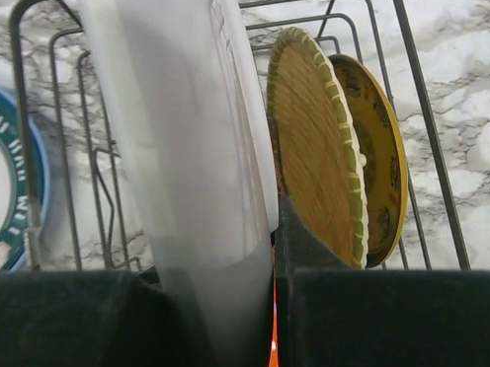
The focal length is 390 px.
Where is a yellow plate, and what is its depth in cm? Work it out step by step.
Position in the image: (375, 124)
Opposite edges: (359, 62), (393, 249)
Apparent span = √((393 − 359)² + (249 − 62)²) = 190 px
True span ≈ 11.3 cm
Distance from the camera = focal length × true span ÷ apparent span = 390 × 11.3 ÷ 190 = 23.2 cm
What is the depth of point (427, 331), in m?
0.030
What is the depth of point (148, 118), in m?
0.073
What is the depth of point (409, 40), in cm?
25.3
